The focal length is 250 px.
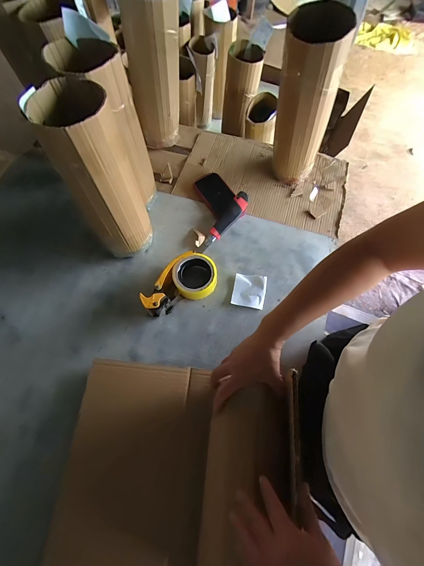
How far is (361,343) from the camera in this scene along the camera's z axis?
0.313 metres

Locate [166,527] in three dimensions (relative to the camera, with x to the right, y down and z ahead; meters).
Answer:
(-0.076, 0.410, 0.418)

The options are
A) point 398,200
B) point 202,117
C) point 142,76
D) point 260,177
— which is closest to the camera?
point 142,76

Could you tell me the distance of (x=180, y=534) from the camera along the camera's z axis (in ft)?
1.356

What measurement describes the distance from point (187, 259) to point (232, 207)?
0.181 meters

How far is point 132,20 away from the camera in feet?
1.494

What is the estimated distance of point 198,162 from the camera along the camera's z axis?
2.313ft

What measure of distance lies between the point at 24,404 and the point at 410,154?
2.278m

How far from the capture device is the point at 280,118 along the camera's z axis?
544mm

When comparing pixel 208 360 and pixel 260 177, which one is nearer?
pixel 208 360

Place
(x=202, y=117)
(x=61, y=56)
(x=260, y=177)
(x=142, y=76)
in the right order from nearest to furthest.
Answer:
(x=61, y=56), (x=142, y=76), (x=260, y=177), (x=202, y=117)

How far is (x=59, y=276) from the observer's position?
0.579 m

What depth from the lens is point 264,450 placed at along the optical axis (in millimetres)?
343

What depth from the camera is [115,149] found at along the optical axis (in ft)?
1.232

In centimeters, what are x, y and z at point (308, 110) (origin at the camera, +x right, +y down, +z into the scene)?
(18.3, -32.8, 47.4)

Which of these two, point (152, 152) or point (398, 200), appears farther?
point (398, 200)

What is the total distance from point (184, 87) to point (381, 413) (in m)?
1.093

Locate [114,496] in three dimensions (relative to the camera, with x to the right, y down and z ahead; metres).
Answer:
(-0.170, 0.372, 0.433)

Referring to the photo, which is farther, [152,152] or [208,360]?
[152,152]

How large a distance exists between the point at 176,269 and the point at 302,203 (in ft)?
1.236

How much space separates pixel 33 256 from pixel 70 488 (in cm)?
48.9

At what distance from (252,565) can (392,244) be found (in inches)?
15.03

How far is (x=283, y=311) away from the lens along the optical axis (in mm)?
371
